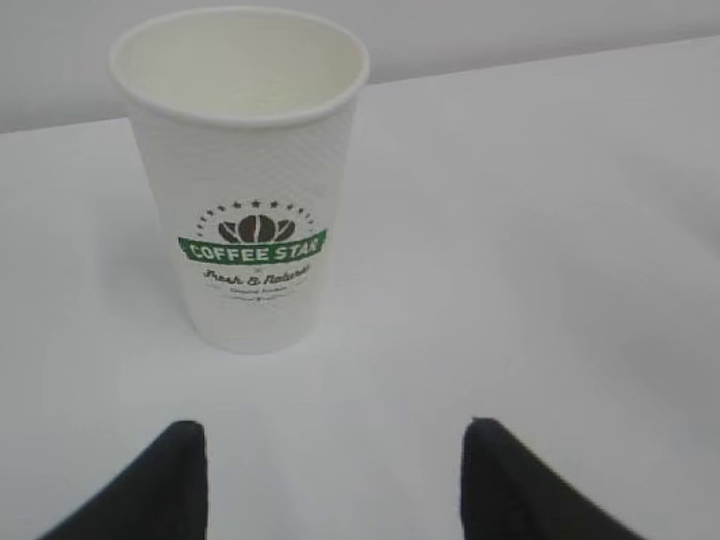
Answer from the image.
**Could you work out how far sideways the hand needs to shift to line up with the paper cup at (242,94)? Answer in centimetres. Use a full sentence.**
Relative to the jaws, the side-to-side position of the paper cup at (242,94) is 3.5 centimetres left.

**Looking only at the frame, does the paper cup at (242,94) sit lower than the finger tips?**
No.

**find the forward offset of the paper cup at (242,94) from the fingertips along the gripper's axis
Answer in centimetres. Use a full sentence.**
The approach-axis offset between the TCP and the paper cup at (242,94) is 17.9 centimetres.

